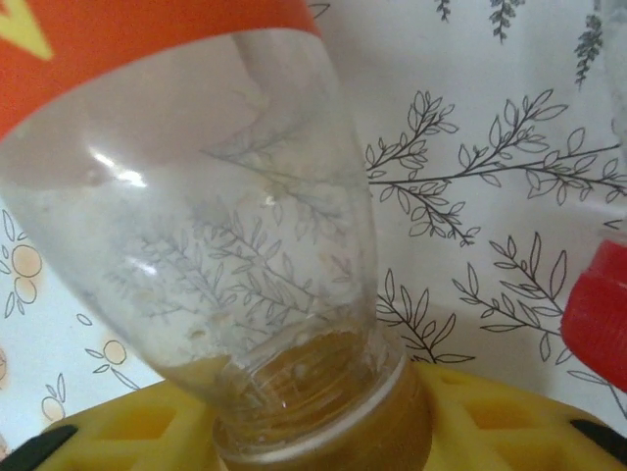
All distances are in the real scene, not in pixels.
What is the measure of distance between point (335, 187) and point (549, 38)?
5.2 centimetres

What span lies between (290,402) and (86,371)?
0.09 m

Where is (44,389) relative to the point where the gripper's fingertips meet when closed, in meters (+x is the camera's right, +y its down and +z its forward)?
(-0.093, 0.016, 0.035)

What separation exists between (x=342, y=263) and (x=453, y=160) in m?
0.03

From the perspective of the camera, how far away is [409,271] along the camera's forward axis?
8.9 cm

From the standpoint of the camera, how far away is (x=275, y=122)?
85 mm

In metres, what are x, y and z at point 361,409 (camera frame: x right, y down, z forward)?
(0.008, 0.029, 0.064)

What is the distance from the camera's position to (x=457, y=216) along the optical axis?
3.35 inches

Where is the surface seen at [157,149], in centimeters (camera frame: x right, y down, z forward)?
(-3.6, -2.0, 8.7)

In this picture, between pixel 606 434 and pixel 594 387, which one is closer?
pixel 606 434

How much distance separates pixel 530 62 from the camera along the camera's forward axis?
77mm

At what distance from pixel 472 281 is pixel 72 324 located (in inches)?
4.72

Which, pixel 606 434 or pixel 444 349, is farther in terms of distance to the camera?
pixel 444 349

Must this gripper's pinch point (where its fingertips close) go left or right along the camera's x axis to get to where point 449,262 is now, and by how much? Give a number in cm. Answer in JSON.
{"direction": "right", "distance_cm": 2.9}

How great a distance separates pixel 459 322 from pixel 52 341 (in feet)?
0.41

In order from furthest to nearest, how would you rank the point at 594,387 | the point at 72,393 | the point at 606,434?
the point at 72,393 > the point at 594,387 > the point at 606,434

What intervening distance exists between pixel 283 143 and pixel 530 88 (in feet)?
0.17

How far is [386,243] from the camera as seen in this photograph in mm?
90

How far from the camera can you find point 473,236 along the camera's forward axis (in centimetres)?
8.5

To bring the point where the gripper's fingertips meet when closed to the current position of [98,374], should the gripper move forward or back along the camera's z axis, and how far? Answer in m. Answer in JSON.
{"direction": "forward", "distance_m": 0.027}

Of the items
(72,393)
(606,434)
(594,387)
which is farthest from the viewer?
(72,393)

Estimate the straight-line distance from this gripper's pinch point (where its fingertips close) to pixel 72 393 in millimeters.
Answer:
89

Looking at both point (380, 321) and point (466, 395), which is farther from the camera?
point (380, 321)

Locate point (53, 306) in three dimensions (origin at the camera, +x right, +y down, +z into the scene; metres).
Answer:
(-0.085, 0.023, 0.122)

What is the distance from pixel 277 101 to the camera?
0.278 ft

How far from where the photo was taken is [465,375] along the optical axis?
7.9 centimetres

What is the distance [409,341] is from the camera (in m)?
0.09
